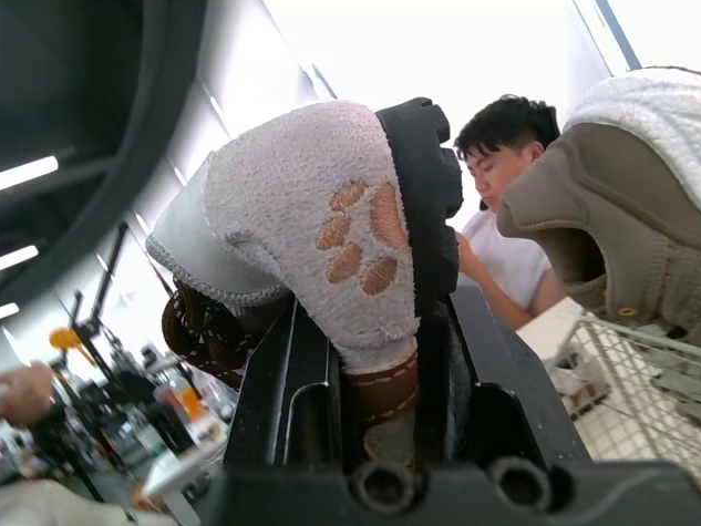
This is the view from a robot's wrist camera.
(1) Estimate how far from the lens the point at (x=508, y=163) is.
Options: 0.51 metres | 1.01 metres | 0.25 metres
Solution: 1.01 metres
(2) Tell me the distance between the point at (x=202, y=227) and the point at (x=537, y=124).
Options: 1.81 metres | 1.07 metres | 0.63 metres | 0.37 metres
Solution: 1.07 metres
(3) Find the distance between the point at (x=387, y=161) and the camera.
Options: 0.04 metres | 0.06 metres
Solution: 0.06 metres
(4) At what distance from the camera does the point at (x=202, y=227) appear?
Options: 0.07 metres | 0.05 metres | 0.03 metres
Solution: 0.07 metres
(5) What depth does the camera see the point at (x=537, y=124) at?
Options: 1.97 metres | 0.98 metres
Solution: 0.98 metres
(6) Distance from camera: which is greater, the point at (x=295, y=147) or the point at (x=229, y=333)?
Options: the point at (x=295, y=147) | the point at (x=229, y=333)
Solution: the point at (x=229, y=333)
